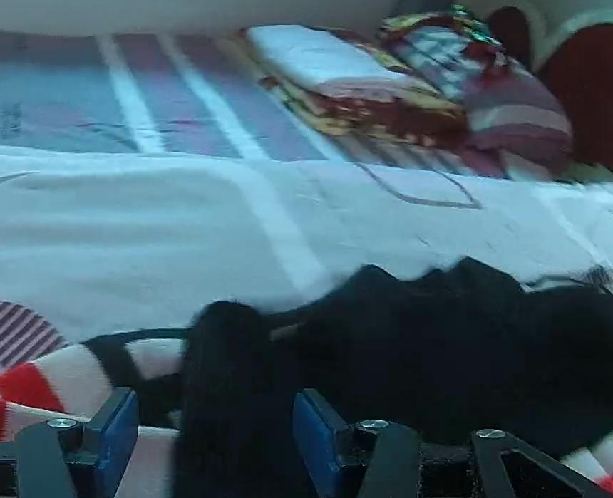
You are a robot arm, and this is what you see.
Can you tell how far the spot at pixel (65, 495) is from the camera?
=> 70 mm
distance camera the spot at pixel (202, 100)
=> 1234 mm
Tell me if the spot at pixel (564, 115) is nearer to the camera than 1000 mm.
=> No
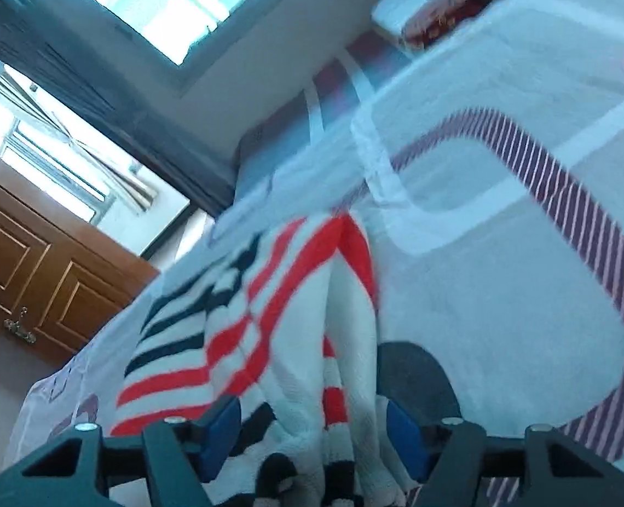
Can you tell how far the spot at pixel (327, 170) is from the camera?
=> 372 mm
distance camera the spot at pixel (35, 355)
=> 1672 mm
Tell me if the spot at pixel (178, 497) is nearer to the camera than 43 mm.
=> No
